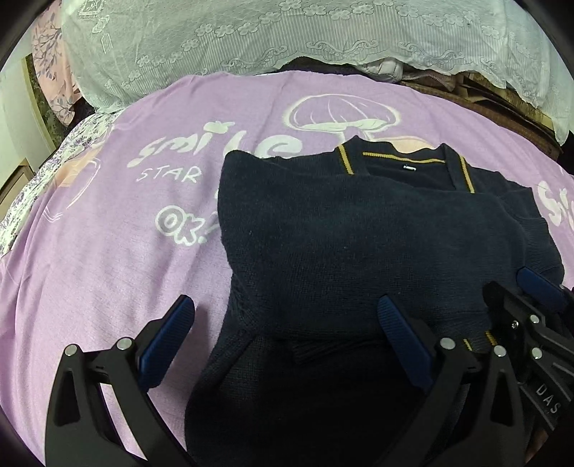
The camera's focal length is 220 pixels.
What depth does the camera see the point at x=220, y=134 at? In millimetres, please. approximately 233 mm
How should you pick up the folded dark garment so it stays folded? Support it from underneath, keeping it level.
How much extra depth does the point at x=472, y=218 have over the point at x=198, y=412? In millimetres, please. approximately 49 mm
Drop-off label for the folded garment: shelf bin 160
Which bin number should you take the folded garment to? Take the folded garment to shelf bin 160.
Can you tell if the point at x=137, y=129 is closer to the camera than the point at x=198, y=248? no
What's farther from the viewpoint: the purple sheet at pixel x=108, y=269 or the point at x=126, y=329? the purple sheet at pixel x=108, y=269
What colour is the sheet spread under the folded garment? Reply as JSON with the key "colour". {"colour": "light purple"}
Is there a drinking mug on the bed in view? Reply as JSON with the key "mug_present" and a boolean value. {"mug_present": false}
